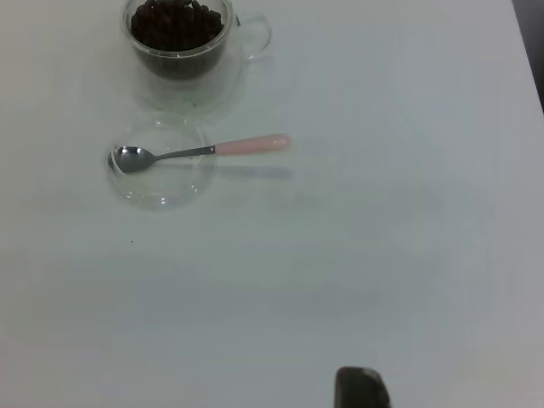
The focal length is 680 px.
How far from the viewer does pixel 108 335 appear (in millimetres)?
474

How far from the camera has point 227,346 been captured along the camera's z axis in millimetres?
473

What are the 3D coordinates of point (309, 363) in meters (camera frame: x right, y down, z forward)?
(0.026, 0.110, 0.469)

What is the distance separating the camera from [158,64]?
532mm

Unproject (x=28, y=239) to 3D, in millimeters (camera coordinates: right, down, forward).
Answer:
(-185, 27, 511)

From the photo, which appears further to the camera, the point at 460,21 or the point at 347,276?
the point at 460,21

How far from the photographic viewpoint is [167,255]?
509 mm

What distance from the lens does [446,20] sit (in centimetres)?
64.0

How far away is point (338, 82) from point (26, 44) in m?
0.28

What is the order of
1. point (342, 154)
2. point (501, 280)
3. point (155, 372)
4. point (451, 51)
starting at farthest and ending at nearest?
point (451, 51) > point (342, 154) > point (501, 280) > point (155, 372)

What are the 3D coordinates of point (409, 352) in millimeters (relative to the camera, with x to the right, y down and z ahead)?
(95, 103, 476)

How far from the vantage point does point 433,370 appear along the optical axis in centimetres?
47.0

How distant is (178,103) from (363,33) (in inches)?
7.16

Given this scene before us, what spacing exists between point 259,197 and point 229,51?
15.6 centimetres

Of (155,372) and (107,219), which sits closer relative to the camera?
(155,372)

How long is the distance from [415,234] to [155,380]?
0.22 metres

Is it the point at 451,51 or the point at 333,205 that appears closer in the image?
the point at 333,205

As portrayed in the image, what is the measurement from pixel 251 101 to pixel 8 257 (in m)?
0.24

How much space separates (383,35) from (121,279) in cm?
32.4

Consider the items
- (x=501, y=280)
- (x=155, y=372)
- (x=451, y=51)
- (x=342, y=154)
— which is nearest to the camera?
(x=155, y=372)

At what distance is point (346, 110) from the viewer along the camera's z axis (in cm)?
58.4

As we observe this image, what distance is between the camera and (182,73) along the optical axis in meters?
0.55

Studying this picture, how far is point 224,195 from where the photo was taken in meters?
0.54
